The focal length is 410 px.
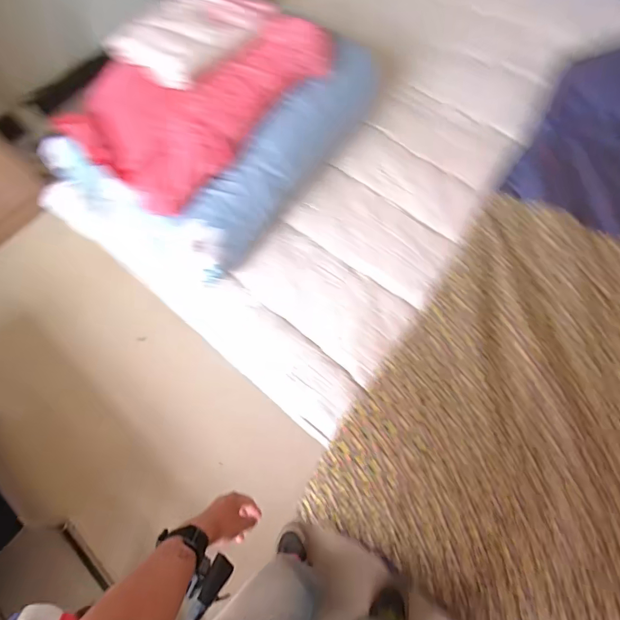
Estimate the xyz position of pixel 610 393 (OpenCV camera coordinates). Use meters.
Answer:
(0.599, 0.167, 0.809)

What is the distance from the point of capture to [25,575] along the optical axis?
3.623 feet

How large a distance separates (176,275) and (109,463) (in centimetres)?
73.3

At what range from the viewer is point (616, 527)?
0.70 metres

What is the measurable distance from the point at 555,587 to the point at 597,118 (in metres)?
1.18

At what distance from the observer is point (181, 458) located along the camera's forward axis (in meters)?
1.42

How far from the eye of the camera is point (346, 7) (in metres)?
1.72

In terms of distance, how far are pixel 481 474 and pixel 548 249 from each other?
534 millimetres

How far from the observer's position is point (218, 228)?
96.9 centimetres

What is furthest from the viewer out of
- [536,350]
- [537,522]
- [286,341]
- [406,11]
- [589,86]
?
[406,11]

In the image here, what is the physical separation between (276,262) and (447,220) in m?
0.46

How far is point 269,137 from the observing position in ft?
3.17

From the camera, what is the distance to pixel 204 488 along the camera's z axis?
54.62 inches

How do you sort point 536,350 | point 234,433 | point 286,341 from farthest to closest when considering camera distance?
point 234,433 > point 286,341 > point 536,350

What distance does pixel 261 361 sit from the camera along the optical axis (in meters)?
1.00

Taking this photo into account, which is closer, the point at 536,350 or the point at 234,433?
the point at 536,350

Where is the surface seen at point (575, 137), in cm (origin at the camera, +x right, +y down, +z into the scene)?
(73.3, -47.3, 112.8)

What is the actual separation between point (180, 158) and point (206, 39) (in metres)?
0.35

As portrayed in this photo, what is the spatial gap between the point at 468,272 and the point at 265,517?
105.2 cm

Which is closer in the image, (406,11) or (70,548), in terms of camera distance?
(70,548)

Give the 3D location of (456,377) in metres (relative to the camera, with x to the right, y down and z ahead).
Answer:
(0.302, 0.140, 0.837)

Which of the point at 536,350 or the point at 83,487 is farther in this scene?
the point at 83,487

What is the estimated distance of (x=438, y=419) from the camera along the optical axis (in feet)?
2.63
